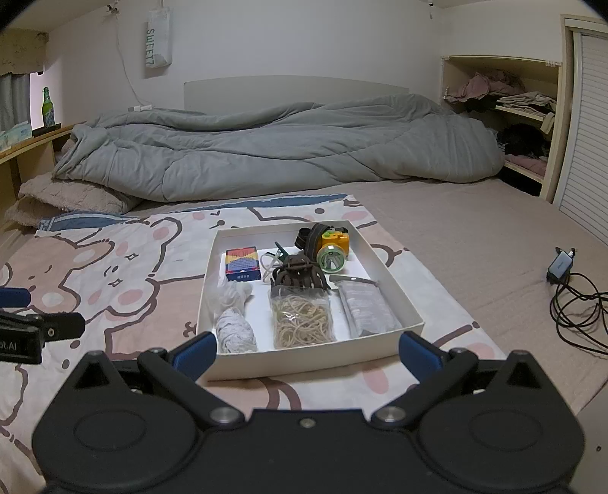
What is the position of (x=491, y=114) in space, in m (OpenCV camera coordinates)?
(0.967, -0.796, 1.115)

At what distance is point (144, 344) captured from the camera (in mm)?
332

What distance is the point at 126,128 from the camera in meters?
0.810

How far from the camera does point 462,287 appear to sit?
0.469m

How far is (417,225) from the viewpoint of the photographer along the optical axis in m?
0.681

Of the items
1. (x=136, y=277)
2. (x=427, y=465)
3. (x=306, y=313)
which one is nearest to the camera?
(x=427, y=465)

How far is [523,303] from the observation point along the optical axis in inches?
16.53

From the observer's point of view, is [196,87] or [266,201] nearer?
[266,201]

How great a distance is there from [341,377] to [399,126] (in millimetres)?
1081

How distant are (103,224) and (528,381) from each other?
0.885 m

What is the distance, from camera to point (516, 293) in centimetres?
44.7

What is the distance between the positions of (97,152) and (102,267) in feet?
1.450

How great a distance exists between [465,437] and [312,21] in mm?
1548

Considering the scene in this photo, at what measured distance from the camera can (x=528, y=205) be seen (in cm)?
81.9

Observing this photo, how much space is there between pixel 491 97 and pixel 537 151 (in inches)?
13.85

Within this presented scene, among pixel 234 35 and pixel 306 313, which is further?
pixel 234 35

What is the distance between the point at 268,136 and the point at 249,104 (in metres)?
0.432

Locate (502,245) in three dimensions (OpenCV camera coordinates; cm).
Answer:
(49.3, -4.7, 60.0)

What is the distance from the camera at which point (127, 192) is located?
737 millimetres

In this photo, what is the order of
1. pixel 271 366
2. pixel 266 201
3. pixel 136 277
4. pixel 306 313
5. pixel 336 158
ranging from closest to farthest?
pixel 271 366 < pixel 306 313 < pixel 136 277 < pixel 266 201 < pixel 336 158

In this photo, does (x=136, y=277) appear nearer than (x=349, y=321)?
No

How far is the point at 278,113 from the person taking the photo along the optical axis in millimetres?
1091

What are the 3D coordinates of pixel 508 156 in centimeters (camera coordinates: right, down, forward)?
(95.3, -51.4, 103.7)
